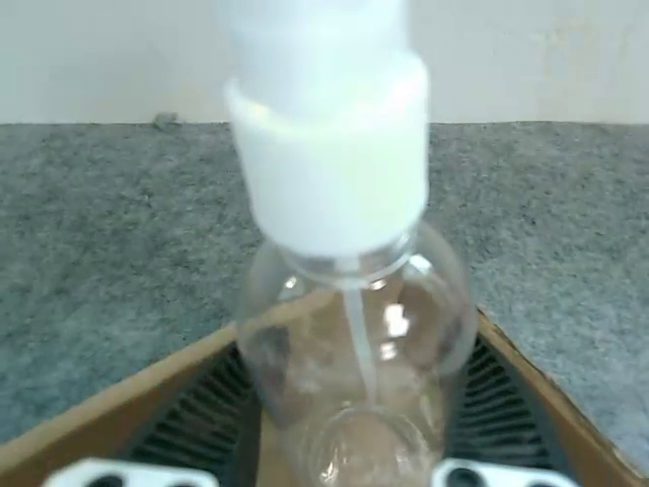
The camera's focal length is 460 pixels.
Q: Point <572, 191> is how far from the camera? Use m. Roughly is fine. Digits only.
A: 0.23
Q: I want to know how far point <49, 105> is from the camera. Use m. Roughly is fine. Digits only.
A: 0.23
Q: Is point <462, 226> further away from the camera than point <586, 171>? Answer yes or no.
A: No
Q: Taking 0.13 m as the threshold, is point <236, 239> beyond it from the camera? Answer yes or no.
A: Yes
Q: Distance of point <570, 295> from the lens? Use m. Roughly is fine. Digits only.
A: 0.19
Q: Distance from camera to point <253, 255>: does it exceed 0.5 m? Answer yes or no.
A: No
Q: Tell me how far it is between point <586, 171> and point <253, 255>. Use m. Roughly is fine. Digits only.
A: 0.18
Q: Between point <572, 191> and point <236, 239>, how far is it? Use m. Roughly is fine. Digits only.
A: 0.17
